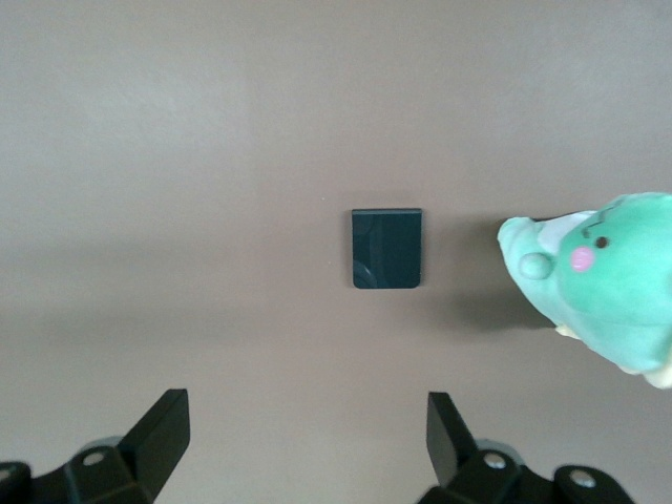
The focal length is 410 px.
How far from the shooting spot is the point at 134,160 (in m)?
0.43

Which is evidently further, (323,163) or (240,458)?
(240,458)

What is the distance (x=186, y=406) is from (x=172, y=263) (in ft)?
1.08

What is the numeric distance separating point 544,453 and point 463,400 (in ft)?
0.40

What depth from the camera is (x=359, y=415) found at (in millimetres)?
489

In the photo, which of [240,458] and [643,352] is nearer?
[643,352]

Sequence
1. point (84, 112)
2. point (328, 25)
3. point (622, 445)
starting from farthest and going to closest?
point (622, 445), point (84, 112), point (328, 25)

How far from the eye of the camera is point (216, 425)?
507mm

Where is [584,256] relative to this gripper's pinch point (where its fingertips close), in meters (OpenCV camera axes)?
(0.180, -0.058, 0.115)

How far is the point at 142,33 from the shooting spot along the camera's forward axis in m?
0.40

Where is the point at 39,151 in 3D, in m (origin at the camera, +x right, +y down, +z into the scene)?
(-0.324, -0.110, 0.435)

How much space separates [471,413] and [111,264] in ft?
1.49

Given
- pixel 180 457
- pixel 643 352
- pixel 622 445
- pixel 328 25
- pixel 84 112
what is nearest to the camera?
pixel 180 457

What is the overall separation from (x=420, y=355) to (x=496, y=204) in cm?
18.7

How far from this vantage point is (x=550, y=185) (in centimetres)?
41.0

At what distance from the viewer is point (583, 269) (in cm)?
27.9

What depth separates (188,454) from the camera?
0.52m

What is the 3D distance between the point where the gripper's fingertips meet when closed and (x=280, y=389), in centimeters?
34.5

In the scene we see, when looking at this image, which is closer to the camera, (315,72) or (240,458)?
(315,72)

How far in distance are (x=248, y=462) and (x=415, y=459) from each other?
0.21 m

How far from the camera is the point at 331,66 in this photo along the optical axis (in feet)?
1.30

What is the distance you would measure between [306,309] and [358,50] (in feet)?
0.90

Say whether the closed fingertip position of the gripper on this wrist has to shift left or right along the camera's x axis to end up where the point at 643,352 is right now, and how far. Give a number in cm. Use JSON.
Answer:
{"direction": "right", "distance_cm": 21.1}

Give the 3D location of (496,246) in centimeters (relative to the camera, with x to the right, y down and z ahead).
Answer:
(16.7, -0.8, 42.9)

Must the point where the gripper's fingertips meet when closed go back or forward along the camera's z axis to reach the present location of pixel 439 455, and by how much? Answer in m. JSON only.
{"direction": "back", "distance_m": 0.033}

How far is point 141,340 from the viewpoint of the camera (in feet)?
1.58

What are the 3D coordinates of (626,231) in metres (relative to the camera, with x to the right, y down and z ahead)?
(0.186, -0.014, 0.260)
